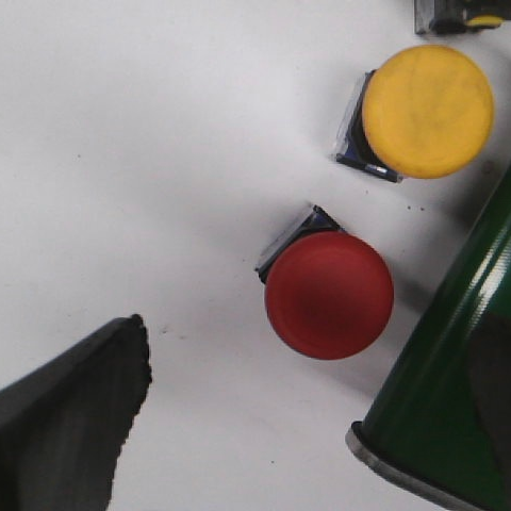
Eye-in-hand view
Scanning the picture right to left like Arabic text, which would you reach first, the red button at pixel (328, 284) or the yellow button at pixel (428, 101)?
The yellow button.
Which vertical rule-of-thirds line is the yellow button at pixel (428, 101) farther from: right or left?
Left.
